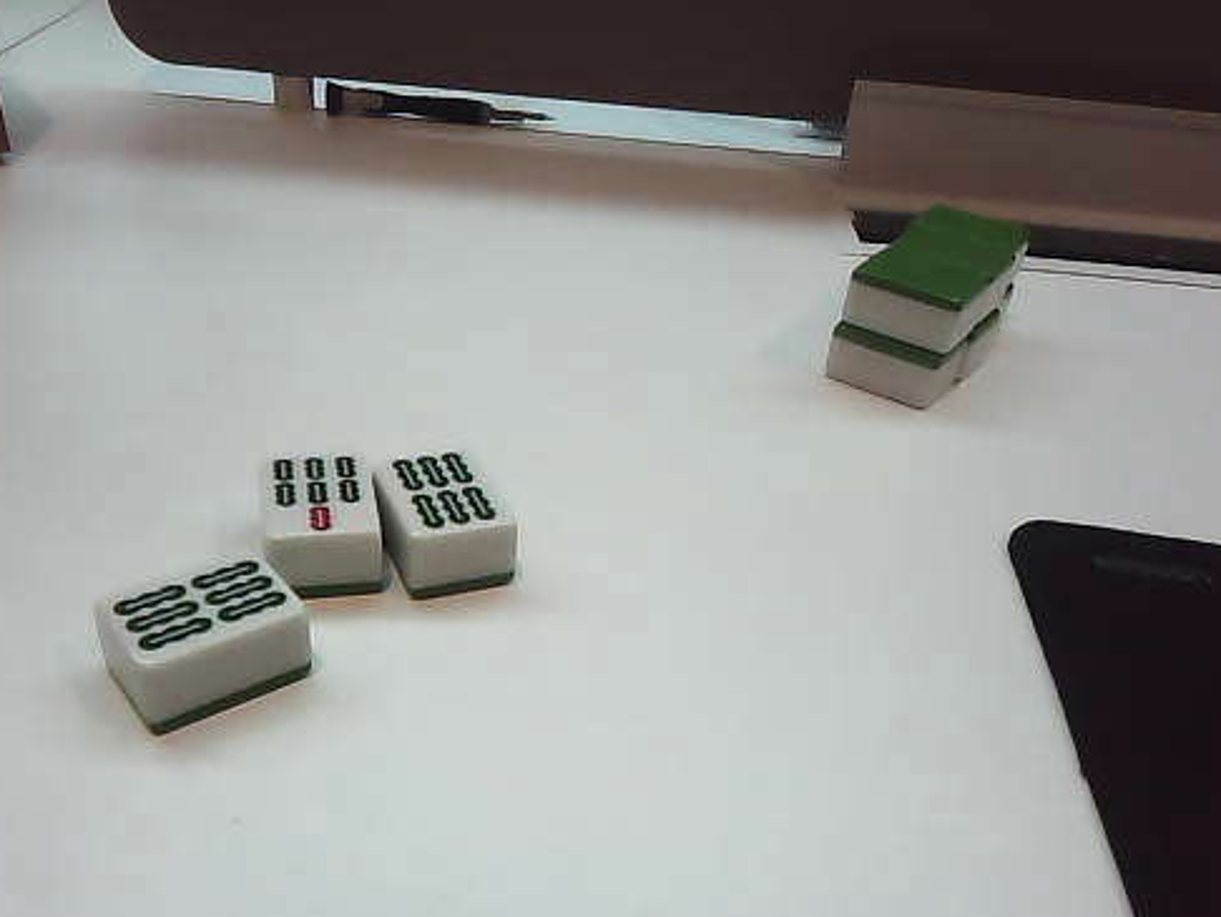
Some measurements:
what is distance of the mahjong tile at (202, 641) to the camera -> 27.4 cm
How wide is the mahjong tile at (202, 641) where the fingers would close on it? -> 4.8 cm
